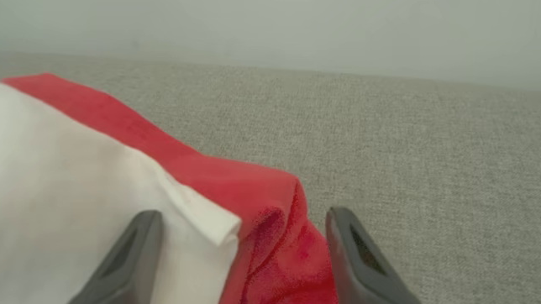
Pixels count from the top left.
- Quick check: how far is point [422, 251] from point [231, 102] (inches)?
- Just about 5.2 inches.
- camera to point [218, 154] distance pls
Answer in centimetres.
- 19.5 centimetres.
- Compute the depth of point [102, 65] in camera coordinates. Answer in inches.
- Somewhere near 11.5 inches.
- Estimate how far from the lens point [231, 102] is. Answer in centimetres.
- Looks like 23.4 centimetres.
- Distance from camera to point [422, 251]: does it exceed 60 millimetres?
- Yes.
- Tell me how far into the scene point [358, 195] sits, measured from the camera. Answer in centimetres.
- It's roughly 16.8 centimetres from the lens.
